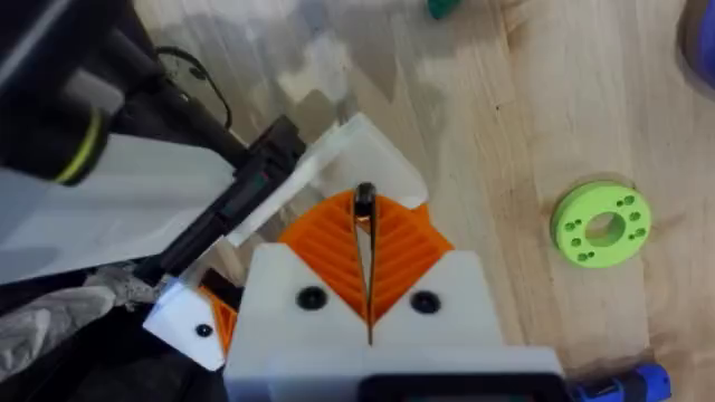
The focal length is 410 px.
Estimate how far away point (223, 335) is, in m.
0.240
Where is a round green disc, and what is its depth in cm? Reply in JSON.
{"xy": [601, 216], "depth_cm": 40.6}
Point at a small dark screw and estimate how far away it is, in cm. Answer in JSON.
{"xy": [426, 302], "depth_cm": 13.1}
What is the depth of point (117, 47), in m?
0.180
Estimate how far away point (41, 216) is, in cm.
11.4
